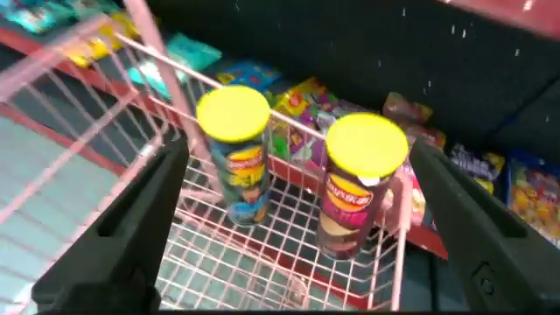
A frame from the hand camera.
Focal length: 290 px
the spot at pixel (143, 253) vs the spot at pixel (20, 224) nearer camera - the spot at pixel (143, 253)
line length the spot at pixel (143, 253) to the spot at pixel (544, 74) - 74 centimeters
the spot at pixel (521, 282) to the spot at pixel (20, 224) dist - 131 centimeters
closer to camera (the spot at pixel (517, 47) vs the spot at pixel (387, 131)) - the spot at pixel (387, 131)
the spot at pixel (33, 207) vs the spot at pixel (544, 74) farther - the spot at pixel (33, 207)
the spot at pixel (517, 47) ↔ the spot at pixel (33, 207) distance - 144 centimeters
the spot at pixel (521, 282) depth from viewpoint - 7 centimeters
